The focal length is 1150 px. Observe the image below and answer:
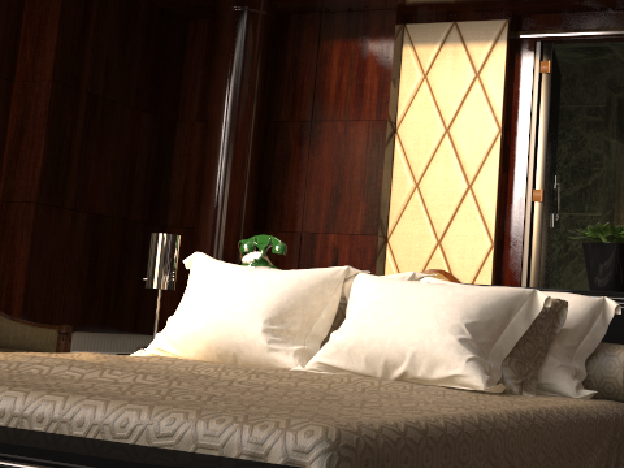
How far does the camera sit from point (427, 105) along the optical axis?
6037 millimetres

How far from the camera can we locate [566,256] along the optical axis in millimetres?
7217

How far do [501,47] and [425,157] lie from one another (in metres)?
0.70

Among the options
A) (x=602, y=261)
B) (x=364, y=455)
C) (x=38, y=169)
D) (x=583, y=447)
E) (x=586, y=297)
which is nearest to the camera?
(x=364, y=455)

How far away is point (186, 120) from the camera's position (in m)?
6.67

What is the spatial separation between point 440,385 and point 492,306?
0.23 meters

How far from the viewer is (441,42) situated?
19.8ft

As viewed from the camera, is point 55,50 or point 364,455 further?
point 55,50

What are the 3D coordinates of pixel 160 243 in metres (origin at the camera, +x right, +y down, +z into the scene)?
(-0.49, 0.03, 3.81)

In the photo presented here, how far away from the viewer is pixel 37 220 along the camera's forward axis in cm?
575

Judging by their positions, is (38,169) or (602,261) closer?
(602,261)

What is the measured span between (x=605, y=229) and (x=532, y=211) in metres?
2.58

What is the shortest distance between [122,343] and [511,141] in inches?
93.0

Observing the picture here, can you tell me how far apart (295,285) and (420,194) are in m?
3.12

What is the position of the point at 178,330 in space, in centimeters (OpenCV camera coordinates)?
(-34, 25, 303)

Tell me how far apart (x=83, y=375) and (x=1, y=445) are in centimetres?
59

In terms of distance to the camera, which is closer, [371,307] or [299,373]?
[299,373]

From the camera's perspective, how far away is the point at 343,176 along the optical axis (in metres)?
6.13

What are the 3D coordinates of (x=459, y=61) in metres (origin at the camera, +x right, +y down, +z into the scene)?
(0.77, -0.90, 5.97)

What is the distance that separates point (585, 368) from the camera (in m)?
3.03

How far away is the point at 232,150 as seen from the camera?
6.06m

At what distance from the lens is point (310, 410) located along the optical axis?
1.75 m

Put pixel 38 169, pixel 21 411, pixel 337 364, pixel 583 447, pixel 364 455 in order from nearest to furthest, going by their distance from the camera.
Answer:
pixel 364 455, pixel 21 411, pixel 583 447, pixel 337 364, pixel 38 169
